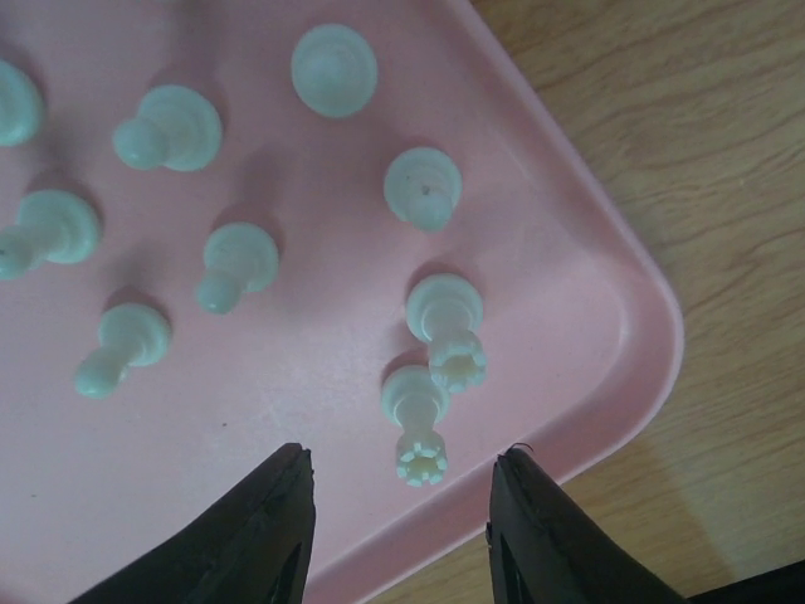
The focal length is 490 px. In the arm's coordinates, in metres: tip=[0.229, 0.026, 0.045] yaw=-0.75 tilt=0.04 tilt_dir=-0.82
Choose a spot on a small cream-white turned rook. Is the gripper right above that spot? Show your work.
Small cream-white turned rook: at (443, 307)
Spot straight below the gripper: (406, 434)
Gap right in the picture ≈ 0.008 m
Gap up in the picture ≈ 0.024 m
Picture right, in the arm's axes = (cos(yaw), sin(yaw)) = (cos(-0.75), sin(-0.75)) = (0.732, -0.682)
Picture up, in the arm's axes = (-sin(yaw), cos(yaw)) = (0.682, 0.732)
Move = gap right × picture right + gap up × picture up = 0.008 × (0.732, -0.682) + 0.024 × (0.682, 0.732) = (0.022, 0.012) m
Target = tip + move = (0.229, 0.026) + (0.022, 0.012) = (0.251, 0.038) m
Distance to move = √(0.022² + 0.012²) = 0.025 m
Lined up (within 0.02 m)? 0.025 ≥ 0.02, so no
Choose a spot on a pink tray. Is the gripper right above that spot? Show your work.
Pink tray: at (102, 478)
Spot straight below the gripper: (406, 434)
Gap right in the picture ≈ -0.086 m
Gap up in the picture ≈ -0.034 m
Picture right, in the arm's axes = (cos(yaw), sin(yaw)) = (cos(-0.75), sin(-0.75)) = (0.732, -0.682)
Picture up, in the arm's axes = (-sin(yaw), cos(yaw)) = (0.682, 0.732)
Move = gap right × picture right + gap up × picture up = -0.086 × (0.732, -0.682) + (-0.034) × (0.682, 0.732) = (-0.086, 0.034) m
Target = tip + move = (0.229, 0.026) + (-0.086, 0.034) = (0.143, 0.060) m
Distance to move = √((-0.086)² + 0.034²) = 0.092 m
Lined up (within 0.02 m)? 0.092 ≥ 0.02, so no
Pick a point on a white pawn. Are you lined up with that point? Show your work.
White pawn: at (132, 330)
Spot straight below the gripper: (406, 434)
Gap right in the picture ≈ -0.062 m
Gap up in the picture ≈ 0.018 m
Picture right, in the arm's axes = (cos(yaw), sin(yaw)) = (cos(-0.75), sin(-0.75)) = (0.732, -0.682)
Picture up, in the arm's axes = (-sin(yaw), cos(yaw)) = (0.682, 0.732)
Move = gap right × picture right + gap up × picture up = -0.062 × (0.732, -0.682) + 0.018 × (0.682, 0.732) = (-0.033, 0.055) m
Target = tip + move = (0.229, 0.026) + (-0.033, 0.055) = (0.196, 0.081) m
Distance to move = √((-0.033)² + 0.055²) = 0.064 m
Lined up (within 0.02 m)? 0.064 ≥ 0.02, so no
